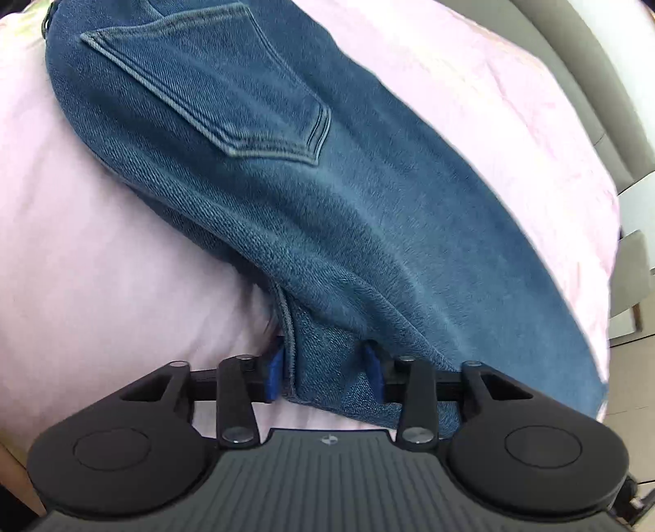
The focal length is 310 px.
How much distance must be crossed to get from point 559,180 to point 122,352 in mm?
911

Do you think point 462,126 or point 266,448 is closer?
point 266,448

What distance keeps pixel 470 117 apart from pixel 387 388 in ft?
1.427

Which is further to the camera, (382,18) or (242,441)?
(382,18)

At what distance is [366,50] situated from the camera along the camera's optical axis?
0.900 ft

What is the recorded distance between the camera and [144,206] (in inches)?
5.04

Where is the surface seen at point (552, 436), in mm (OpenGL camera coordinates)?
(51, -39, -48)

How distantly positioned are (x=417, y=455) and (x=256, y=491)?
1.32 inches

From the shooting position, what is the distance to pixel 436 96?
0.332 metres

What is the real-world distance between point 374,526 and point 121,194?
0.540 feet

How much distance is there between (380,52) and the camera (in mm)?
291

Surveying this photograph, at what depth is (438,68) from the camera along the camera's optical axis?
0.384 meters

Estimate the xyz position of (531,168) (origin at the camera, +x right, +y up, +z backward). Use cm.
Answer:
(39.7, 20.8, -49.2)

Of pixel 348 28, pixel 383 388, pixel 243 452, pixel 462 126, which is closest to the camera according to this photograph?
pixel 243 452

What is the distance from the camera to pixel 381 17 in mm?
347

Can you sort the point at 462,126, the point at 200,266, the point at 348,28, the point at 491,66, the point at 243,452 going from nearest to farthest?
the point at 243,452, the point at 200,266, the point at 348,28, the point at 462,126, the point at 491,66

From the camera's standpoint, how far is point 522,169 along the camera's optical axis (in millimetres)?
452

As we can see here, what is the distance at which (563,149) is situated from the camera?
2.157 feet

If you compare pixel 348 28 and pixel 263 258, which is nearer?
pixel 263 258

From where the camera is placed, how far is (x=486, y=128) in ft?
1.334

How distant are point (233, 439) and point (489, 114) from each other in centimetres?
59.3

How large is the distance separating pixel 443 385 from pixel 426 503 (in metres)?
0.053

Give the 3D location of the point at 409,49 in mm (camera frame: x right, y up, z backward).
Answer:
(110, 327, -349)
